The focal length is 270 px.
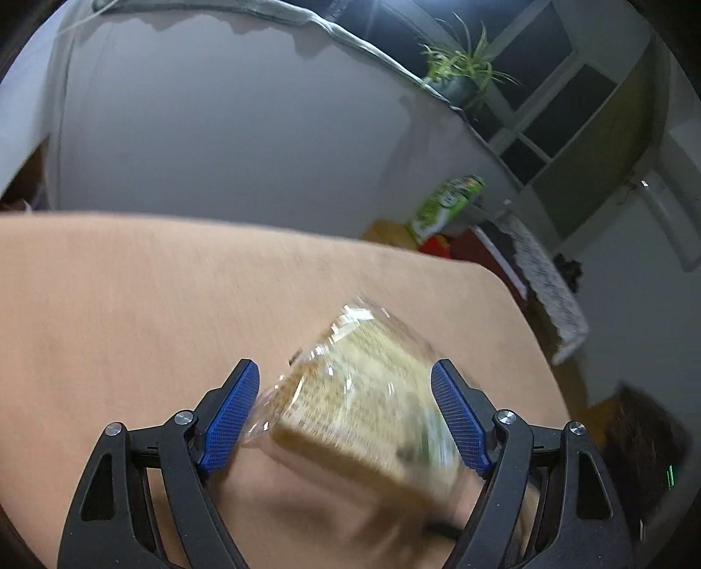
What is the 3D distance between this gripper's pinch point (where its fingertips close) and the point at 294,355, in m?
0.025

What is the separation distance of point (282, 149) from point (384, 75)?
0.292 meters

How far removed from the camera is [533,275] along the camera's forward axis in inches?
40.39

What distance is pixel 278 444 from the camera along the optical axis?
9.2 centimetres

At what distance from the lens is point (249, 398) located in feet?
0.304

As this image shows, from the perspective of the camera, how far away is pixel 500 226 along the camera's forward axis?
1.043m

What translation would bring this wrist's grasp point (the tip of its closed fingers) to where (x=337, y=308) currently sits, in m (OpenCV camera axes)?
(-0.004, -0.025, 0.025)

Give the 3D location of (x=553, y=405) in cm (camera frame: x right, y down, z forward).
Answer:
(28.0, 15.3, 25.9)

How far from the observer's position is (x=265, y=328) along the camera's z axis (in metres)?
0.122

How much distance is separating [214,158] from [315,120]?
23.9cm

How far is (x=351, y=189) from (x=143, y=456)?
0.768m

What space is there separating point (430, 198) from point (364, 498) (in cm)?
92.4

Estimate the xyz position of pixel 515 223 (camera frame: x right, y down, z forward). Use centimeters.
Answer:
(81.4, -32.4, 107.5)

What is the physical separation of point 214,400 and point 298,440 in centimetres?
3.6

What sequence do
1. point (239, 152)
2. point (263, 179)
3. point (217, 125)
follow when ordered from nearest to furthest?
point (217, 125) < point (239, 152) < point (263, 179)

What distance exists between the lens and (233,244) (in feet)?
0.452

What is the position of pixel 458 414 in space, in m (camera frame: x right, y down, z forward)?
(0.040, 0.043, 0.082)

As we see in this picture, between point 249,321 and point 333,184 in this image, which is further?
point 333,184

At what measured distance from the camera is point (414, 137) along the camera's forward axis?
0.643 metres

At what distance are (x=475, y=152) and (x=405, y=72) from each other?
0.422 meters

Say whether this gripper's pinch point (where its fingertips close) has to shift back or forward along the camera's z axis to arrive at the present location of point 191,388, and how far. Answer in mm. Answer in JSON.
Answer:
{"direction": "back", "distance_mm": 44}

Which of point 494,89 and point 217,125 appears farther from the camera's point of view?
point 494,89

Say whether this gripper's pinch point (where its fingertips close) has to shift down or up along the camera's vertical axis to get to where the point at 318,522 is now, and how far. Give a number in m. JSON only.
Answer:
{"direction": "down", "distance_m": 0.059}

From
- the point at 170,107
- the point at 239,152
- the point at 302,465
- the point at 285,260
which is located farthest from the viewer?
the point at 239,152

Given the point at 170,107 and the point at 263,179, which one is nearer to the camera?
the point at 170,107

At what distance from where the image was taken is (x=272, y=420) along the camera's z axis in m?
0.093

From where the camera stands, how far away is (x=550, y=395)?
26.9 cm
